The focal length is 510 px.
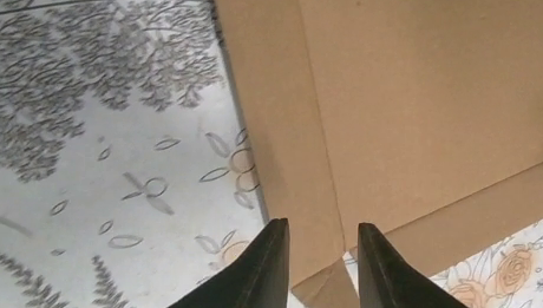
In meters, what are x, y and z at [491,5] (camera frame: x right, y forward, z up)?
(0.094, 0.208, 0.064)

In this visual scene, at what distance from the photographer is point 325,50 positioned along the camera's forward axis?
7.34 inches

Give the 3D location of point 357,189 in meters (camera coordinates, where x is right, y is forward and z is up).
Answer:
(0.036, 0.207, -0.015)

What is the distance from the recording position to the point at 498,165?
0.769ft

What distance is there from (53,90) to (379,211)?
131 millimetres

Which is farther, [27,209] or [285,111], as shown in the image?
[285,111]

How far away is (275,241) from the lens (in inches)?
4.89

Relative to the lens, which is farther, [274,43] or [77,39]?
[274,43]

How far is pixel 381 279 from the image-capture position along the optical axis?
0.314ft

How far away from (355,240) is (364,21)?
90 mm

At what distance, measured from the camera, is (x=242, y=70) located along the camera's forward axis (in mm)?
177

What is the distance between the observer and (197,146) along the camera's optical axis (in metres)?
0.18

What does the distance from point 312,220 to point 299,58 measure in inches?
2.51

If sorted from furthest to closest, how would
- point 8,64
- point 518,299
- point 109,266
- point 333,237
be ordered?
point 518,299 → point 333,237 → point 109,266 → point 8,64

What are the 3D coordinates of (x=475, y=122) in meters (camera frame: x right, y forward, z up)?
(0.093, 0.222, 0.015)

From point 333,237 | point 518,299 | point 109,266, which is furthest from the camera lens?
point 518,299

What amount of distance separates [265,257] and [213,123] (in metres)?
0.08

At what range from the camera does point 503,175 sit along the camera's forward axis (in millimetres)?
237

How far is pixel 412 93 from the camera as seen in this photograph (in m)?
0.20

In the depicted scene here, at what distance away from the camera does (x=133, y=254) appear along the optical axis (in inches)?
7.04

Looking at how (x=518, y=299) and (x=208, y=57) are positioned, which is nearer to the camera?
(x=208, y=57)

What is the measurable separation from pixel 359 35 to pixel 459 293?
0.464 feet

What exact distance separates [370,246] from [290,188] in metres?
0.08
